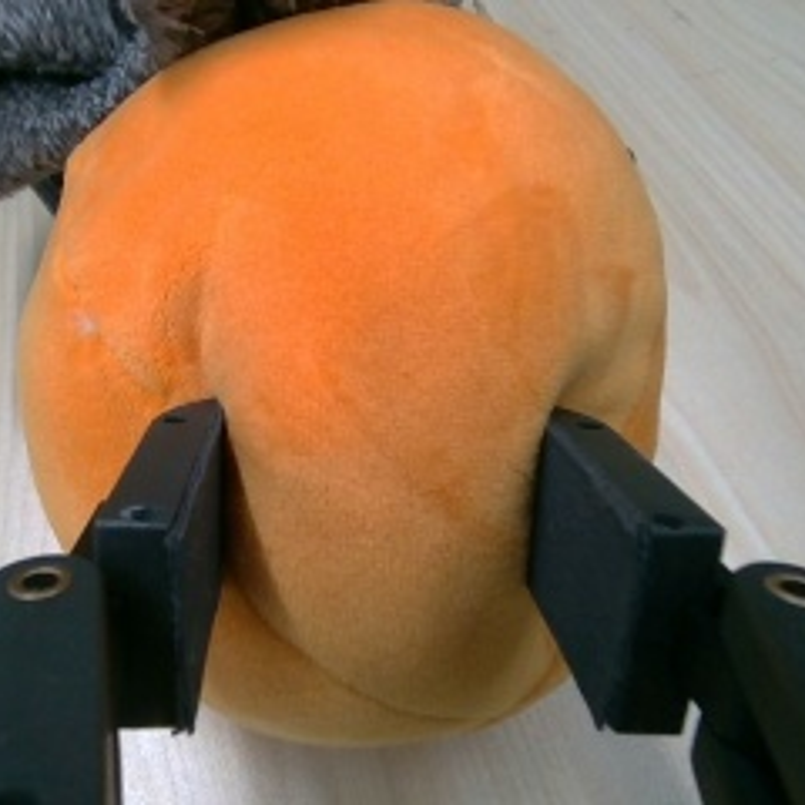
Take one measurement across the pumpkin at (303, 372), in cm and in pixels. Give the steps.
Physical span ≈ 9.6 cm
Edges: (21, 372), (662, 372)
Span in pixels = 662 − 21 = 641 px
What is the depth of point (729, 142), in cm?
26.5
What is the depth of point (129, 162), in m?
0.104
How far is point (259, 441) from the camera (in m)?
0.088
